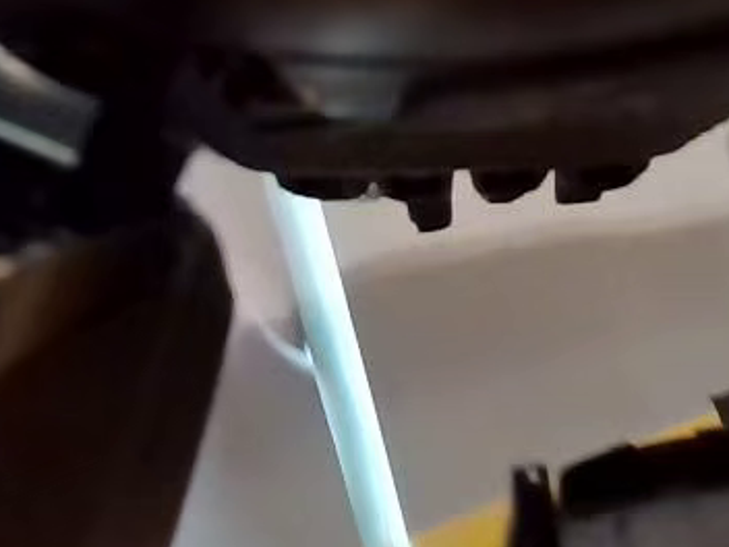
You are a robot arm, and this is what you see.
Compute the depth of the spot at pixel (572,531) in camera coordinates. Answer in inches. Roughly 7.7 inches from the viewpoint.
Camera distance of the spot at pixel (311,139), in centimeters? Looks like 6.8 centimeters.
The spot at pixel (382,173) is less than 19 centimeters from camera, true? yes
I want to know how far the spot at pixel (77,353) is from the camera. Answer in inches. It's 2.5 inches away.
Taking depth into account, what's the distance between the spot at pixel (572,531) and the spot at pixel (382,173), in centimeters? 16.2 centimeters or so.
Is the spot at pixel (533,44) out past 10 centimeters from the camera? no
